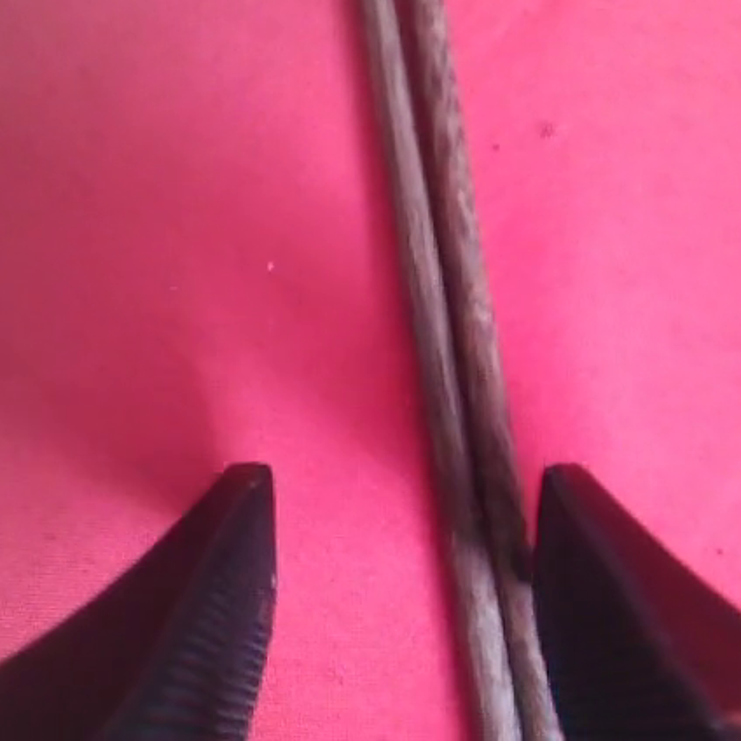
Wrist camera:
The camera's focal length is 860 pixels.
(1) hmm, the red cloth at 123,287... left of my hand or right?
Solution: left
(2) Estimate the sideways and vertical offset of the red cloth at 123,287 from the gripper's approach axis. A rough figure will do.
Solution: 4 centimetres left and 3 centimetres up
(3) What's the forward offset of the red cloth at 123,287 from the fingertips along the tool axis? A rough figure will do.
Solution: 2 centimetres
